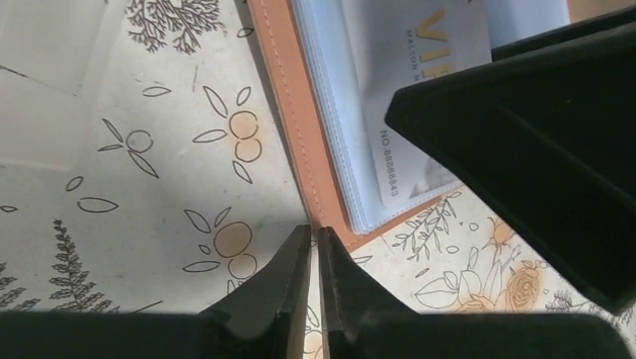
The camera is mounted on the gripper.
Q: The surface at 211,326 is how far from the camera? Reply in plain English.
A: The camera sees the surface at 211,326 at a depth of 4 centimeters.
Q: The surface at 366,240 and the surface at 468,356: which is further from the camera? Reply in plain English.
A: Seen from the camera, of the surface at 366,240 and the surface at 468,356 the further one is the surface at 366,240.
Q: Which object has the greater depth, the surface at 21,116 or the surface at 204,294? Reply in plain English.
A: Depth comparison of the surface at 21,116 and the surface at 204,294: the farther is the surface at 204,294.
